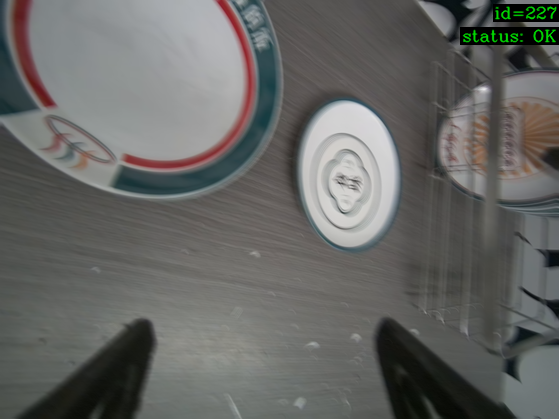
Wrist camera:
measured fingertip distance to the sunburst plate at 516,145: 17.2 inches
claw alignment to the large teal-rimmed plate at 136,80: 3.8 inches left, then 3.3 inches up
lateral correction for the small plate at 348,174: right
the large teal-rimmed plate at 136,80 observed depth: 7.2 inches
